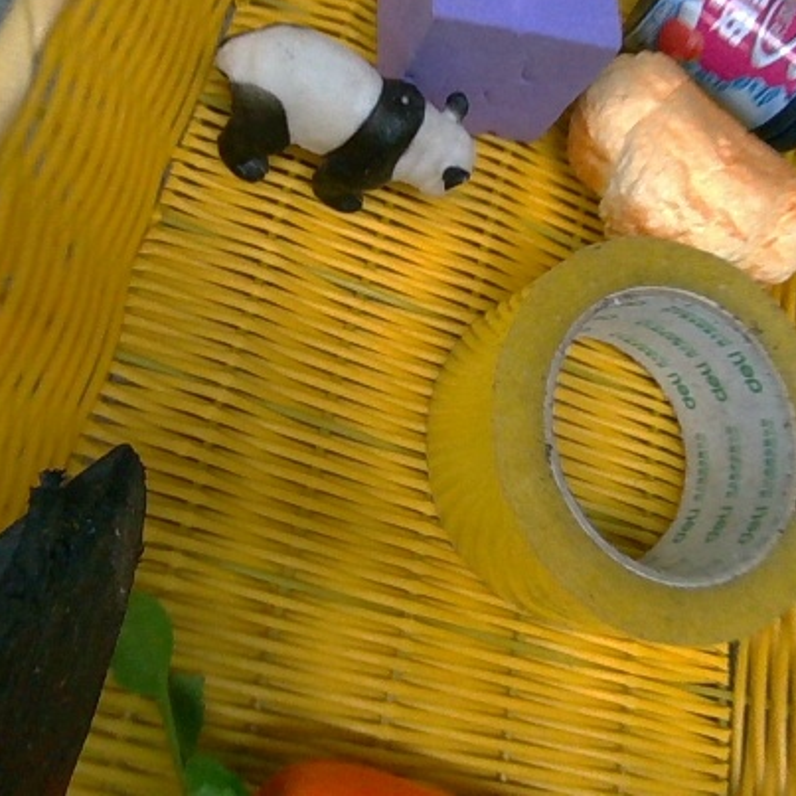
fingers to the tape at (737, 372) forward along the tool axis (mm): 119
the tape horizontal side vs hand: right
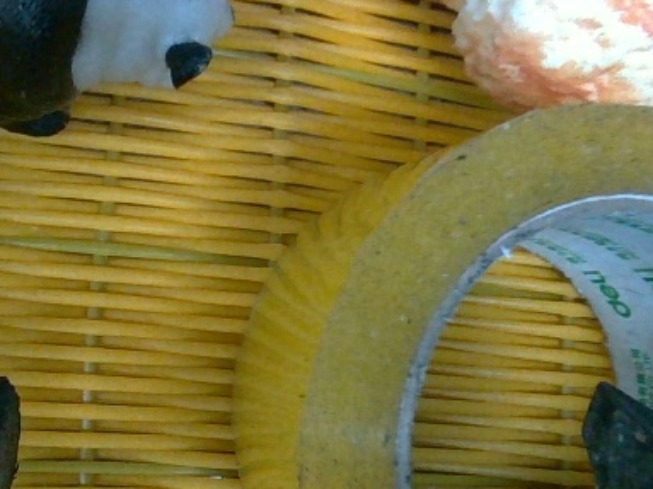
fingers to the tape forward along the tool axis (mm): 20
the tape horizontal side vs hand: right
